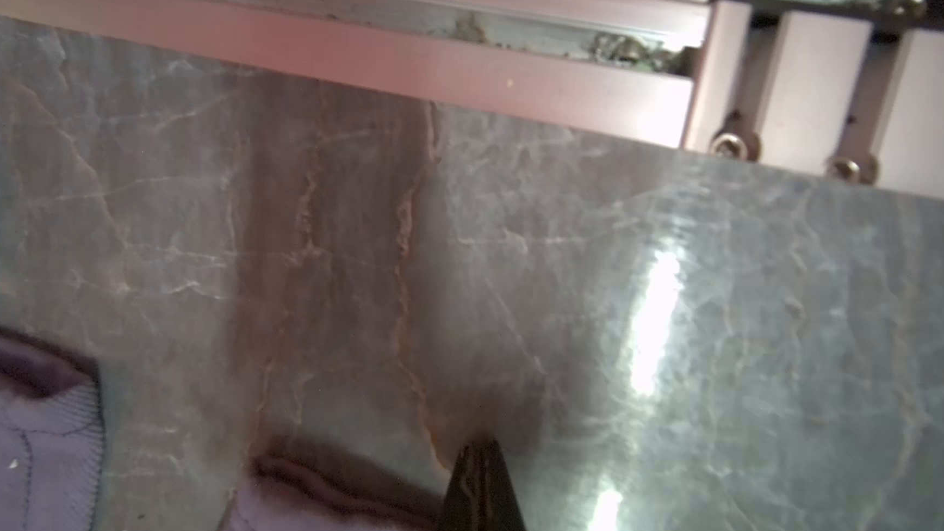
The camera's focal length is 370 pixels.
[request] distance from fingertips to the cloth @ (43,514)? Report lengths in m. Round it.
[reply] about 0.13 m
